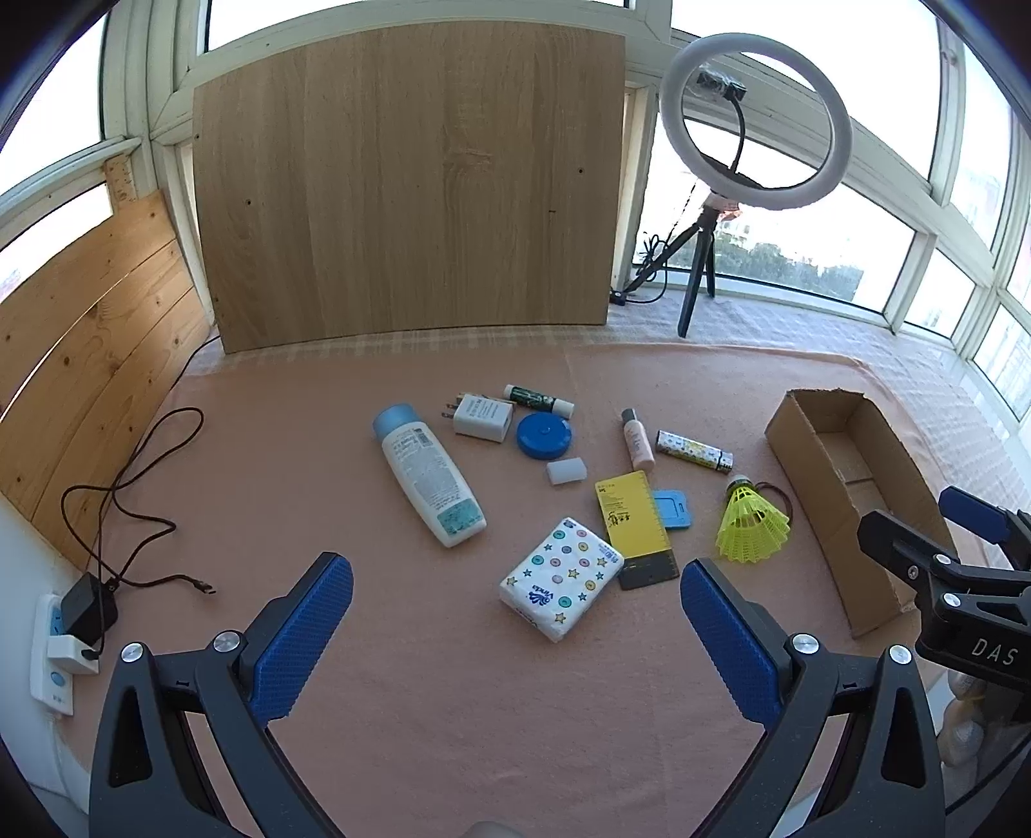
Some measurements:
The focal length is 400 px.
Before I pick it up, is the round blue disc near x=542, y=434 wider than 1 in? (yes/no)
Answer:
yes
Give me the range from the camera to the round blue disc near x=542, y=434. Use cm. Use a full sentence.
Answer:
Seen from the camera, the round blue disc near x=542, y=434 lies at a depth of 35.6 cm.
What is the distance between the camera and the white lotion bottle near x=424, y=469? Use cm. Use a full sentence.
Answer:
The distance between the lens and the white lotion bottle near x=424, y=469 is 30.7 cm.
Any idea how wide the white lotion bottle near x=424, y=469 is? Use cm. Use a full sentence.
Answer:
The physical width of the white lotion bottle near x=424, y=469 comes out to 4.5 cm.
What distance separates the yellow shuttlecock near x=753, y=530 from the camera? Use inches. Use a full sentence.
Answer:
In this image, the depth of the yellow shuttlecock near x=753, y=530 is roughly 10.6 in.
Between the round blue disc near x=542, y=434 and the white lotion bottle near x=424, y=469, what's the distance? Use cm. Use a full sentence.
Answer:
A straight line from the round blue disc near x=542, y=434 to the white lotion bottle near x=424, y=469 would be 11.1 cm long.
